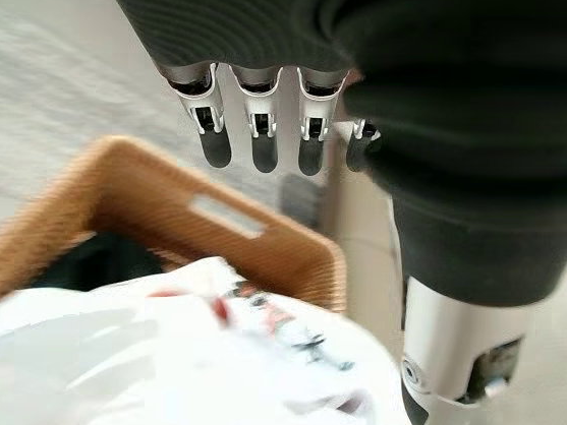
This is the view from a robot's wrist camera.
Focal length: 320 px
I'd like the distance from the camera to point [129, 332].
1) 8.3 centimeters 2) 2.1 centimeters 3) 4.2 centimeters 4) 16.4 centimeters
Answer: 4)
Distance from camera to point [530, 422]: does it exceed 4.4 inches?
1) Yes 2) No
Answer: 1)
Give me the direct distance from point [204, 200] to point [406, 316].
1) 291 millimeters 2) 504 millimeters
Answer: 1)
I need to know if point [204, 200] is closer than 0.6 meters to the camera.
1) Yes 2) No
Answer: 1)
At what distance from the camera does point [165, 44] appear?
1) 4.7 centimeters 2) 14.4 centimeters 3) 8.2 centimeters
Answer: 3)
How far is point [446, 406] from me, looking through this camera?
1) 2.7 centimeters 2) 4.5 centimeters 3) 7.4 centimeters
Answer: 3)
